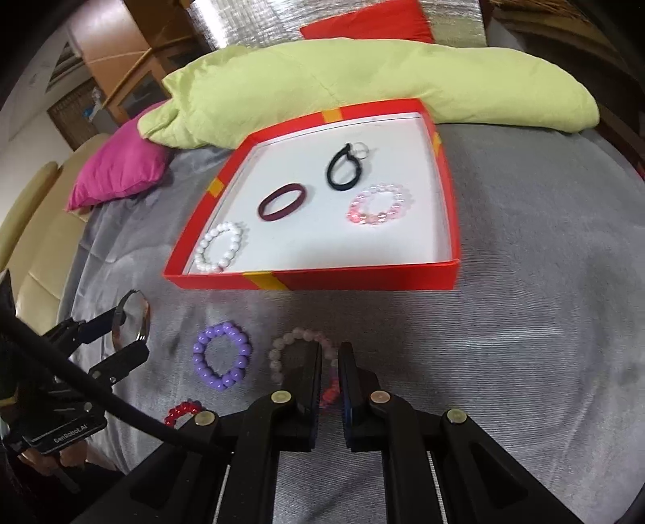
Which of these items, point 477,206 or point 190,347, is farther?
point 190,347

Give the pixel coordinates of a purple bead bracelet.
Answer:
(221, 356)

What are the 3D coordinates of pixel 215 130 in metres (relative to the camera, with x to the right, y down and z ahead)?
(-0.191, -0.264, 0.335)

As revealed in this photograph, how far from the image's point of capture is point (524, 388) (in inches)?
3.82

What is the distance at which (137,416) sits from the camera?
3.6 cm

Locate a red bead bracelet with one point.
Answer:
[181,410]

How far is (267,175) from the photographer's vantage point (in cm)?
28.4

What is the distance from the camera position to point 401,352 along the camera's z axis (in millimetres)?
135

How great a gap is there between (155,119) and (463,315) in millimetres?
626

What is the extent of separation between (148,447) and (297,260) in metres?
0.236

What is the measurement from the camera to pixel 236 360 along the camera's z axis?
160 millimetres

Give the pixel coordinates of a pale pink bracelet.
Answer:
[281,343]

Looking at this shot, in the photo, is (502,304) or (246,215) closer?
(502,304)

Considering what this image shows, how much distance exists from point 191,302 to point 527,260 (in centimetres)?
29.3

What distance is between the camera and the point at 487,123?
0.227 meters

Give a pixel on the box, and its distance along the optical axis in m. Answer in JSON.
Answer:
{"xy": [363, 282], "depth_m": 0.153}

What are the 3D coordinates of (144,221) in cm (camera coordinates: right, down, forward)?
(-39.4, -13.6, 41.5)

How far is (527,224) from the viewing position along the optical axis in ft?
0.480

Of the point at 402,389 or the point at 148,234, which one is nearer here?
the point at 402,389

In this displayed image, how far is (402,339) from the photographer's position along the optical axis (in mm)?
139

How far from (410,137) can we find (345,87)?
0.418ft
